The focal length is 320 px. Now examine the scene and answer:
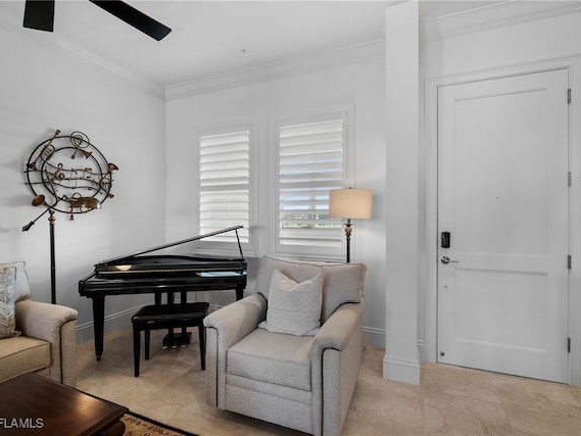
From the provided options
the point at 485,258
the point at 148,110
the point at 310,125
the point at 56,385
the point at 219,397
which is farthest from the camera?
the point at 148,110

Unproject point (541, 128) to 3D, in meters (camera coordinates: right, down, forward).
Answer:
(1.90, -0.68, 2.36)

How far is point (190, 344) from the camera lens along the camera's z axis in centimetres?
311

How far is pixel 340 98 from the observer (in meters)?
3.15

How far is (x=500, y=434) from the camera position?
5.90 ft

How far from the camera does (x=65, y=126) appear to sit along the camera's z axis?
308 cm

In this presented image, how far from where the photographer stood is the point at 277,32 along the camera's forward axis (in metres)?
2.86

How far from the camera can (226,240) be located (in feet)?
12.3

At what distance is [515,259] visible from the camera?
2.43m

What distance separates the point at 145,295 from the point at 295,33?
131 inches

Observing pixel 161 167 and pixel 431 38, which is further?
pixel 161 167

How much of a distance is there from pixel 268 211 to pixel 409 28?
6.93 ft

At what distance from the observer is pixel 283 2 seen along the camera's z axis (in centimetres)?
246

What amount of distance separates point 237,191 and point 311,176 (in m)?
0.93

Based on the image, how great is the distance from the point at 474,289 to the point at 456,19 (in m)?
2.18

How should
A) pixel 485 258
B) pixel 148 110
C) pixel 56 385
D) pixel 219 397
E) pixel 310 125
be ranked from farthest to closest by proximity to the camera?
pixel 148 110
pixel 310 125
pixel 485 258
pixel 219 397
pixel 56 385

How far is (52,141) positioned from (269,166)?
2000 mm

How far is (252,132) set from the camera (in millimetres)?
3587

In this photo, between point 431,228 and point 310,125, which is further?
point 310,125

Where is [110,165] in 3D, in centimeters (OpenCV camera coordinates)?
(-188, -55, 341)

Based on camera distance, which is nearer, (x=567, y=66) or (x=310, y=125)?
(x=567, y=66)

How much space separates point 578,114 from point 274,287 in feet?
8.35

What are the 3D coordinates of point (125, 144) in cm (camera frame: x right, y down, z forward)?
(-185, -82, 363)
